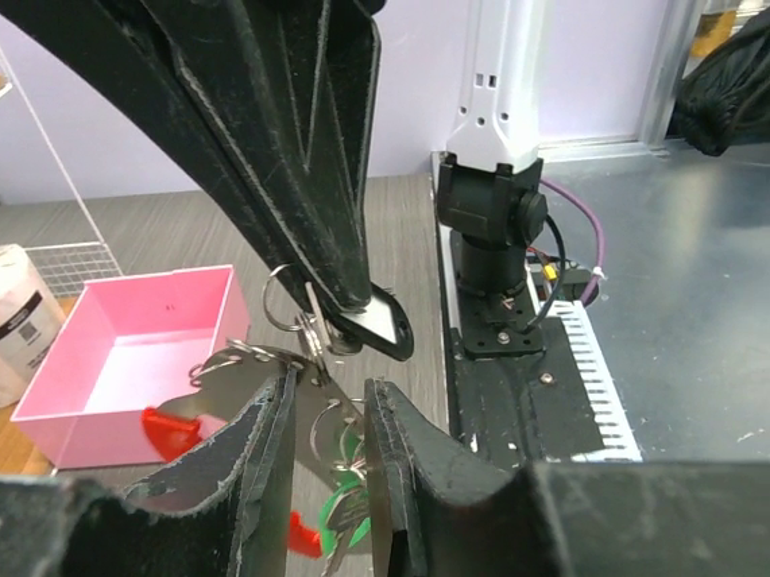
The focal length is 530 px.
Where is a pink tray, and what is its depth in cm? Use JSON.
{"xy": [135, 333], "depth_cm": 55.1}
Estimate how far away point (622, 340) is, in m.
0.472
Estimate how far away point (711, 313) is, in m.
0.480
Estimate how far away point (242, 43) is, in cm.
10.1
